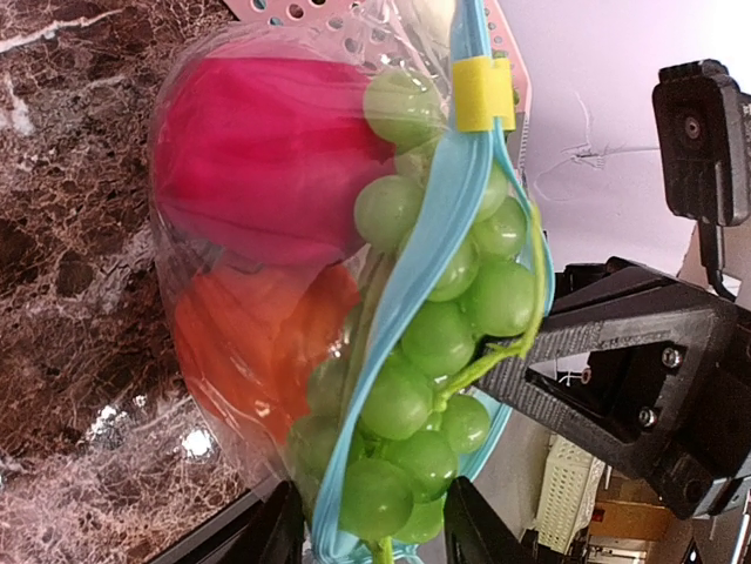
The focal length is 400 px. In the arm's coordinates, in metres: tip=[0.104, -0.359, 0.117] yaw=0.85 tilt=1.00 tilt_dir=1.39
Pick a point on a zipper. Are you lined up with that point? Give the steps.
Zipper: at (467, 165)
Where the gripper would land, going straight down: (374, 497)
Offset right in the image: about -0.003 m
Offset up in the image: about 0.076 m
Image right, in the arm's axes = (cos(yaw), sin(yaw)) = (cos(0.85), sin(0.85)) = (0.660, 0.751)
Image up, in the arm's axes = (-sin(yaw), cos(yaw)) = (-0.751, 0.660)
Move = offset right * image right + offset up * image up = -0.003 * (0.660, 0.751) + 0.076 * (-0.751, 0.660) = (-0.059, 0.048) m
Target = tip + move = (0.104, -0.359) + (-0.059, 0.048) = (0.045, -0.311) m
Distance to move = sqrt((-0.059)^2 + 0.048^2) = 0.076 m
Lined up (within 0.02 m)? 0.076 >= 0.02, so no
